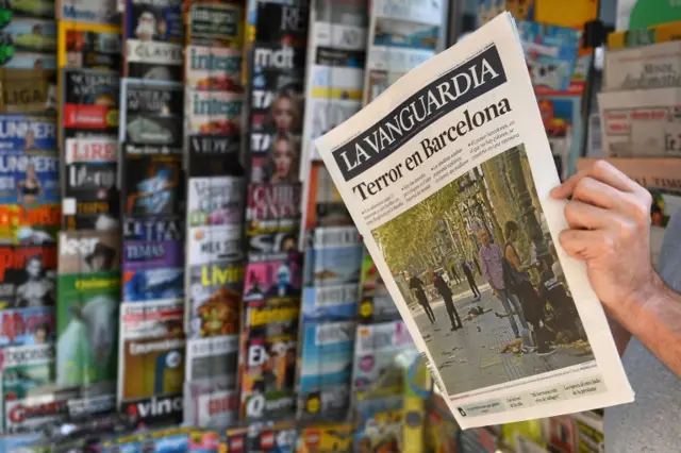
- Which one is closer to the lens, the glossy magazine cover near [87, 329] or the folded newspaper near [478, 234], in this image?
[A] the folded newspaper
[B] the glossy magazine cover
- A
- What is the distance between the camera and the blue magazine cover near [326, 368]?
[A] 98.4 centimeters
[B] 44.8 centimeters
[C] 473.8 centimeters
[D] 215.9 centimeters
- D
